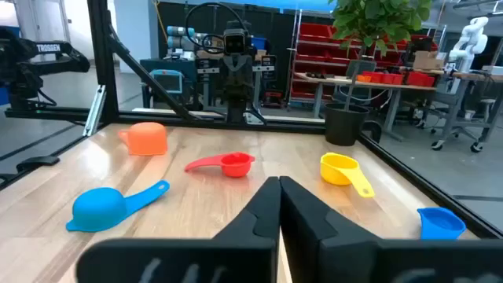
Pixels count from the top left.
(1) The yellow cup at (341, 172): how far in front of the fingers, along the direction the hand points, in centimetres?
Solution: 30 cm more.
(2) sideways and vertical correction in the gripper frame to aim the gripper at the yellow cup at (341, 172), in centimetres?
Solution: Move the gripper 14 cm right and 15 cm down.
